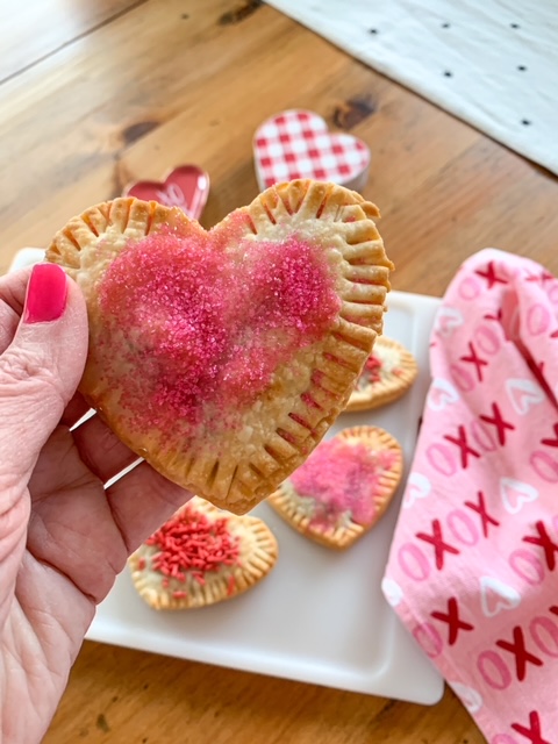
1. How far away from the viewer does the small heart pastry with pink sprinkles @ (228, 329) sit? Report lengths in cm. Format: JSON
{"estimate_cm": 33.3}
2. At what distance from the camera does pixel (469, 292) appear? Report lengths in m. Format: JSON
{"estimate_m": 0.445}
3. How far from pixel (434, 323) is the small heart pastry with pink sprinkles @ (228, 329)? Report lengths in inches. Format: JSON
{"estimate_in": 5.5}
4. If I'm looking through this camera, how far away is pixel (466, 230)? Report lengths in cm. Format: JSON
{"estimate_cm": 48.0}
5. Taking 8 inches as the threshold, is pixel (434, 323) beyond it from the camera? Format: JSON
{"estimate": true}
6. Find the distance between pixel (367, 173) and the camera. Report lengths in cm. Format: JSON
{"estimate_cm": 49.0}
